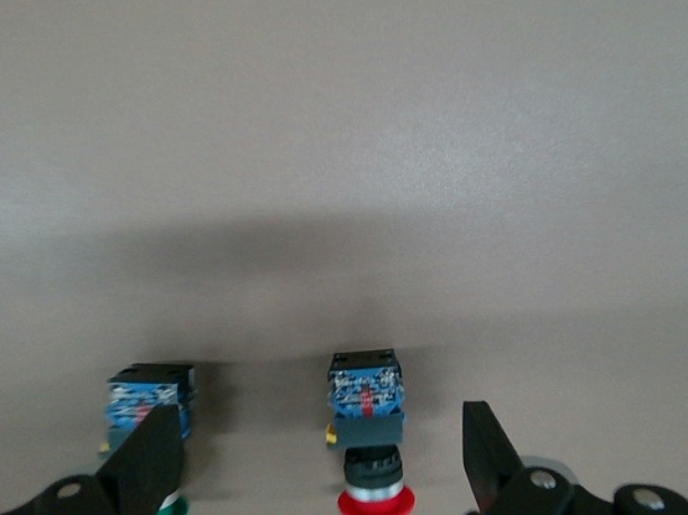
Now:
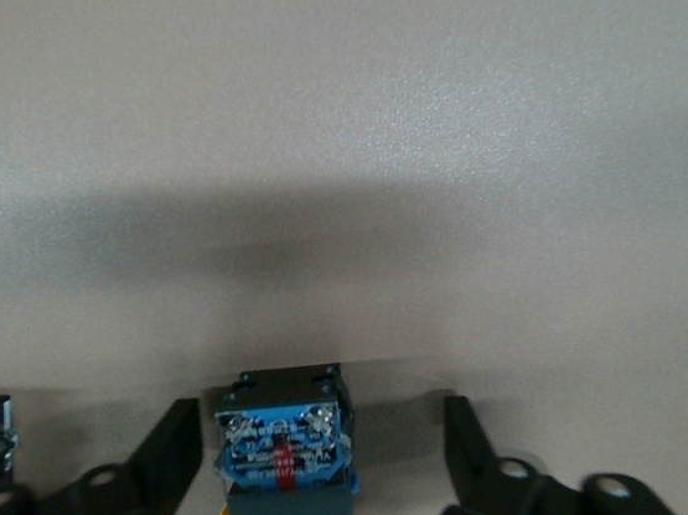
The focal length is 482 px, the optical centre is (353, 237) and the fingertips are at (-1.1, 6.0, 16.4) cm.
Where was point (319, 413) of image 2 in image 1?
[386, 373]
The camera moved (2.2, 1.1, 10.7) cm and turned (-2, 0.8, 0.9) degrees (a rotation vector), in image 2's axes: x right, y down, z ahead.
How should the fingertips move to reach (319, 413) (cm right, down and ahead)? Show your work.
In image 1: (386, 373)
Lens distortion: small
Without the rotation = (386, 373) rotated by (2, -0.8, -0.9) degrees = (381, 354)
Shift in x = 381 - 319 = 62 px
Pixels from centre = 381 - 353 = 28 px
Depth = (focal length * move right - pixels from centre * move ahead) / shift = (482 * 2.2 - 28 * 10.7) / 62 = (1060.4 - 299.6) / 62 = 760.8 / 62 = 12.3 cm
Right of the camera = (x - centre x) * depth / focal length = (319 - 353) * 12.3 / 482 = -0.9 cm
Down from the camera = (y - centre y) * depth / focal length = (413 - 237) * 12.3 / 482 = 4.5 cm
From the fingertips = (right, down, depth) - fingertips = (-0.9, 4.5, 12.3) - (-1.1, 6.0, 16.4) = (0.2, -1.5, -4.1) cm
Between the fingers? no
